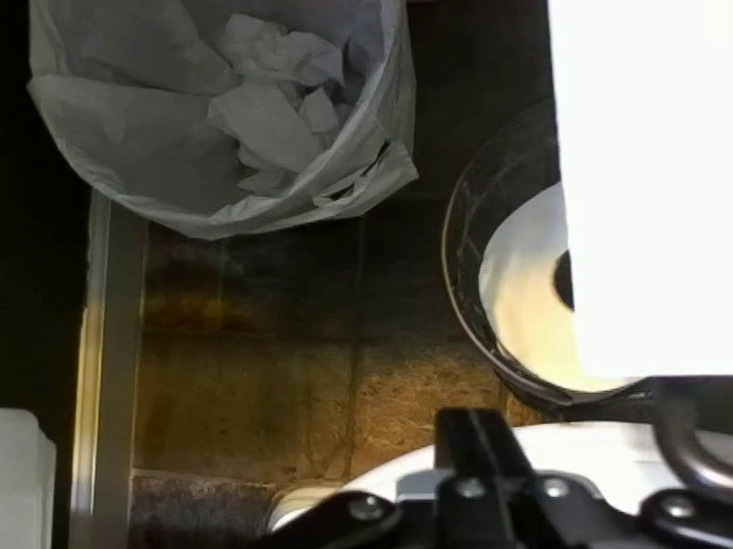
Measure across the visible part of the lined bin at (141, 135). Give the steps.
Actual size ≈ 27.4 cm
Edge pixels: (41, 116), (413, 116)
Size in pixels = 413 - 41 = 372 px
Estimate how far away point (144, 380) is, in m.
0.822
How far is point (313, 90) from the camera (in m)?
0.686
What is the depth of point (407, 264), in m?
0.754
